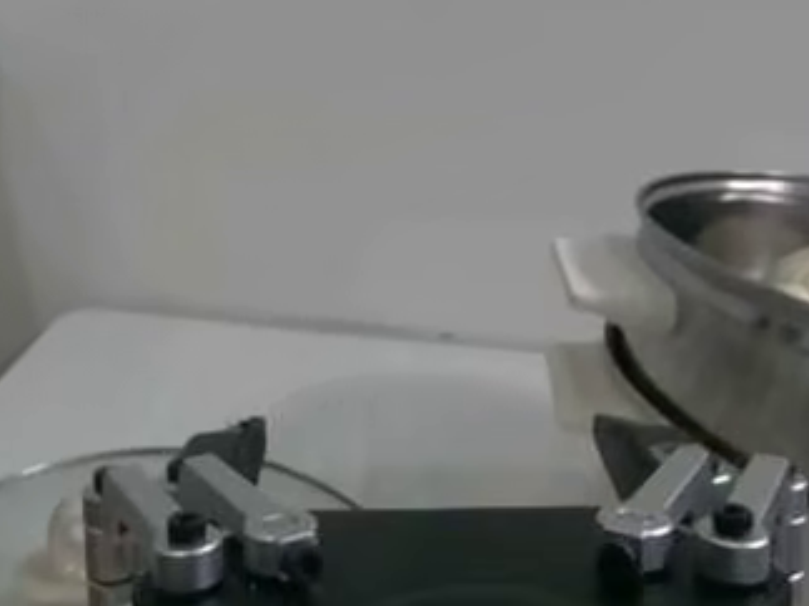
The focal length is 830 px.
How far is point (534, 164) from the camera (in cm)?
71.7
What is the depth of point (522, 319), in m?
0.76
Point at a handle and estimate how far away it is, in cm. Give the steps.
Position in the image: (614, 286)
Endpoints: (564, 285), (669, 285)
Size in the image = 669 - 564 = 105 px
Physical size: about 4.5 cm
Depth = focal length * physical size / size in the image = 830 * 4.5 / 105 = 35.6 cm
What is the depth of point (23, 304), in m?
0.78
